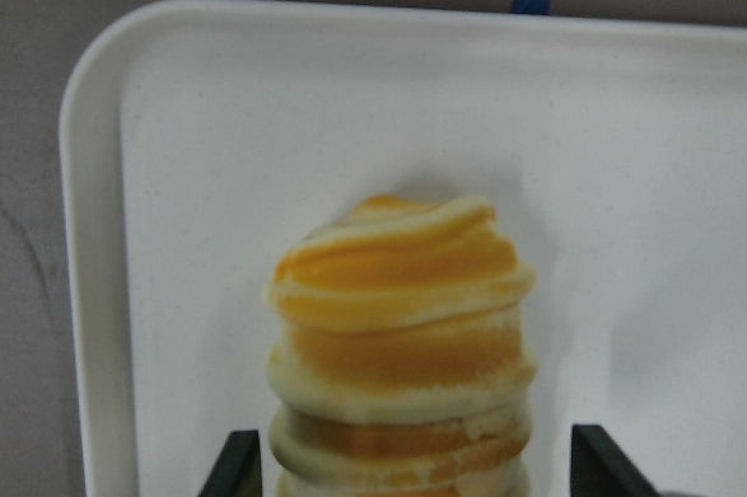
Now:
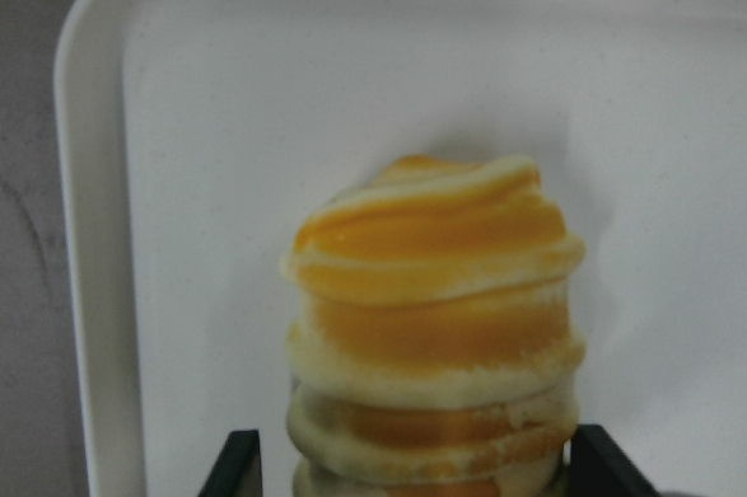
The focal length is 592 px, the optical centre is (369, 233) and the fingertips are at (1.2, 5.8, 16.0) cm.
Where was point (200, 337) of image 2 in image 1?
[190, 358]
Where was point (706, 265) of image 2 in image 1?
[650, 289]
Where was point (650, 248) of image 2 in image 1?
[599, 275]
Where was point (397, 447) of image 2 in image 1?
[366, 459]
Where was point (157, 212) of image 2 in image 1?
[150, 245]
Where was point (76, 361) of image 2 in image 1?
[76, 382]
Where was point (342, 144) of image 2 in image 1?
[319, 183]
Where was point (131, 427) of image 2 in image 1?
[126, 443]
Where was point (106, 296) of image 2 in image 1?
[104, 322]
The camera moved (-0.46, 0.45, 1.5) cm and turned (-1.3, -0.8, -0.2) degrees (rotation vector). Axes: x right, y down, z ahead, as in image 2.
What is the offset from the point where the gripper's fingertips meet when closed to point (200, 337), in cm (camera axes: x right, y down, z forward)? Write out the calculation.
Same point in image 1: (190, 358)
Lens distortion: small
Without the rotation = (190, 358) rotated by (1.3, 0.8, 0.2) degrees = (199, 343)
Disparity in y = 343 - 337 = 6 px, too small to triangulate
Depth by eye ≈ 15.5 cm
Right of the camera = (x - centre x) * depth / focal length = (200 - 369) * 15.5 / 592 = -4.4 cm
Down from the camera = (y - centre y) * depth / focal length = (337 - 233) * 15.5 / 592 = 2.7 cm
From the fingertips = (right, down, depth) - fingertips = (-4.4, 2.7, 15.5) - (1.2, 5.8, 16.0) = (-5.6, -3.1, -0.5) cm
If I closed now, would that point be between the fingertips? no
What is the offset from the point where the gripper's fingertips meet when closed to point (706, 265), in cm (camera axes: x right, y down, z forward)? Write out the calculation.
Same point in image 1: (650, 289)
Lens distortion: small
Without the rotation = (650, 289) rotated by (1.3, 0.8, 0.2) degrees = (659, 277)
Disparity in x = 659 - 706 = -47 px
Pixels from centre = 659 - 369 = 290 px
Depth = (focal length * move right - pixels from centre * move ahead) / disparity = (592 * (-0.46) - 290 * 1.5) / (-47) = (-272.32 - 435) / (-47) = -707.32 / (-47) = 15.0 cm
Right of the camera = (x - centre x) * depth / focal length = (706 - 369) * 15.0 / 592 = 8.5 cm
Down from the camera = (y - centre y) * depth / focal length = (265 - 233) * 15.0 / 592 = 0.8 cm
From the fingertips = (right, down, depth) - fingertips = (8.5, 0.8, 15.0) - (1.2, 5.8, 16.0) = (7.3, -5.0, -1.0) cm
If I closed now, would that point be between the fingertips? no
